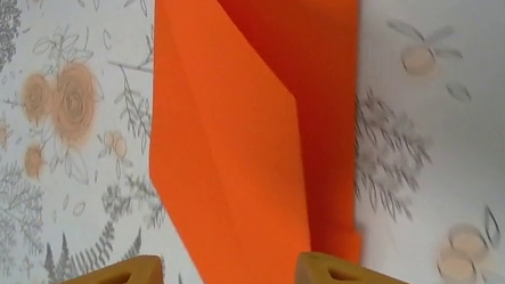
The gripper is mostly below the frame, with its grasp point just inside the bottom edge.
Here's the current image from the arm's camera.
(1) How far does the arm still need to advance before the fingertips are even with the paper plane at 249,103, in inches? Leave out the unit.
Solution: 2.2
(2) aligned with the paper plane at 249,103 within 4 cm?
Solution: Yes.
